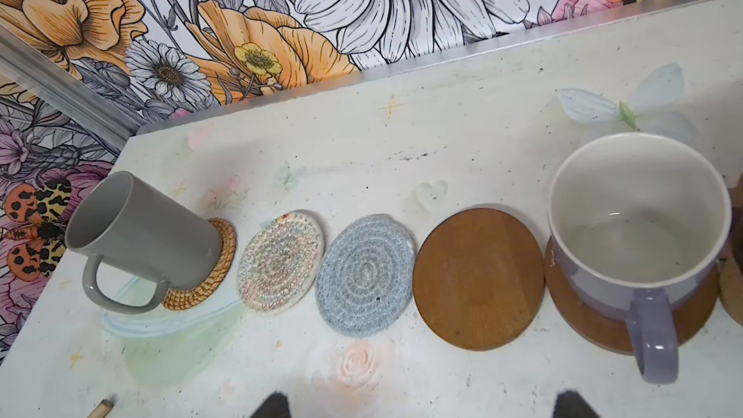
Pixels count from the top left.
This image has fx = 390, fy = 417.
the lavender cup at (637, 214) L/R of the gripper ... right
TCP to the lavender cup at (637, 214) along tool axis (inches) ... 7
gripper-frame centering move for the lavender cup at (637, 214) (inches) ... right: 6; down: 2
